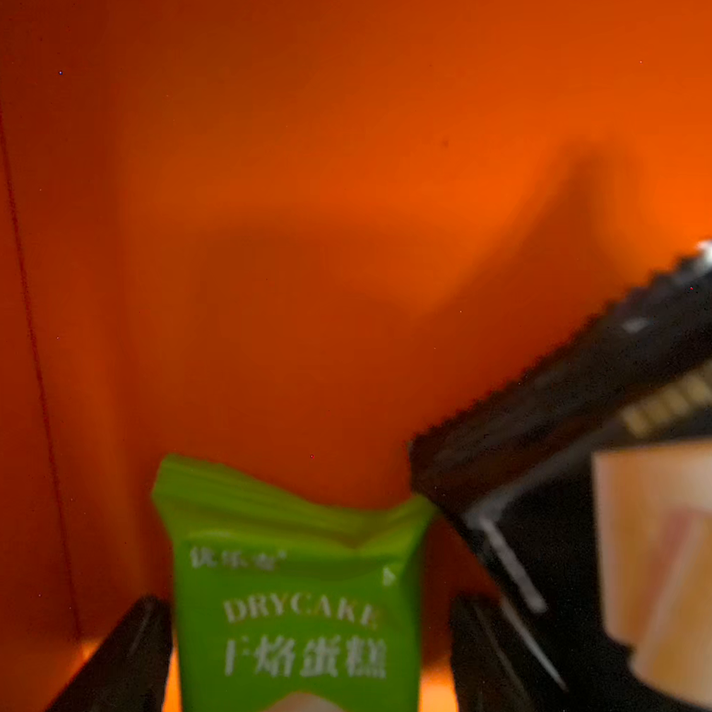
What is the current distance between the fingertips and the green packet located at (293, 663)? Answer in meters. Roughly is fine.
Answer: about 0.01 meters
